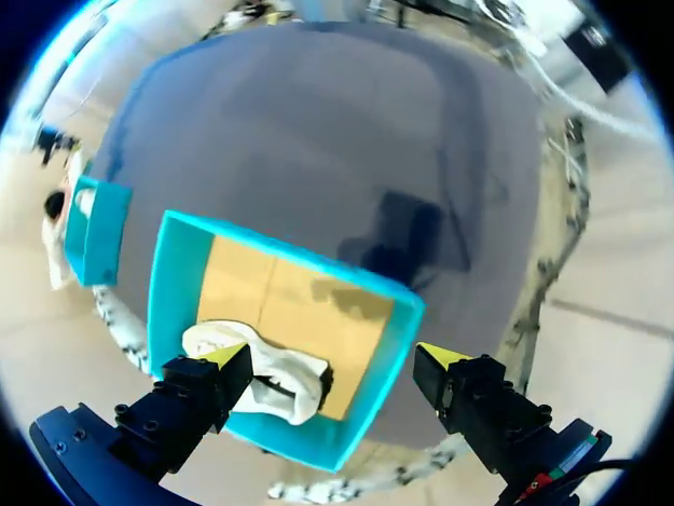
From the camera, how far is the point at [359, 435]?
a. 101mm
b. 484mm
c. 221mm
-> c. 221mm
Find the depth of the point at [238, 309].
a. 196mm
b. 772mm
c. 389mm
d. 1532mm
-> c. 389mm
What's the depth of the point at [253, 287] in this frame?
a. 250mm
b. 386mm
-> b. 386mm
